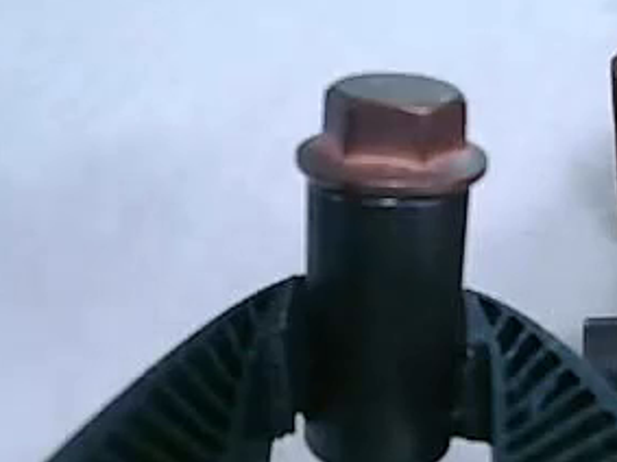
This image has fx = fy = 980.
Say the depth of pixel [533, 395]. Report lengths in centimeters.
10.4 cm
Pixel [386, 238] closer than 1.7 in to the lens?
No
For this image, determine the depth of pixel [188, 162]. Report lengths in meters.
0.288 m
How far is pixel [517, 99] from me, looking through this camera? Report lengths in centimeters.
27.5 cm
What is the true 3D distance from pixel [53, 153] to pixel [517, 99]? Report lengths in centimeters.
14.3 cm
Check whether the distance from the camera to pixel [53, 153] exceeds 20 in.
No
